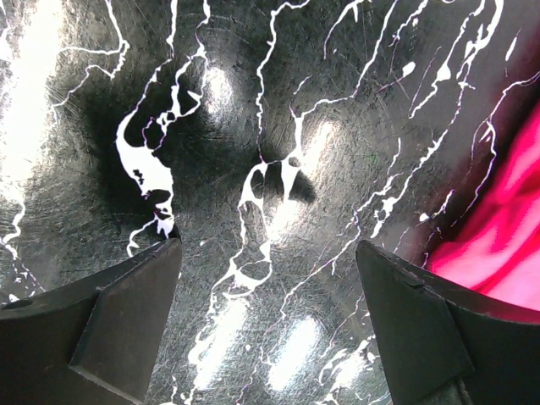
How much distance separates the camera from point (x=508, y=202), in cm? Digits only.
19.7
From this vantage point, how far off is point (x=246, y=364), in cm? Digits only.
20.9
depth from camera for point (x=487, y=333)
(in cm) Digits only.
6.0
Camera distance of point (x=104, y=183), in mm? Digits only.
128
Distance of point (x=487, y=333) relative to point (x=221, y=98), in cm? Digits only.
11.1
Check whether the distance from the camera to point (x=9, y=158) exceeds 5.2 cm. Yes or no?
Yes.
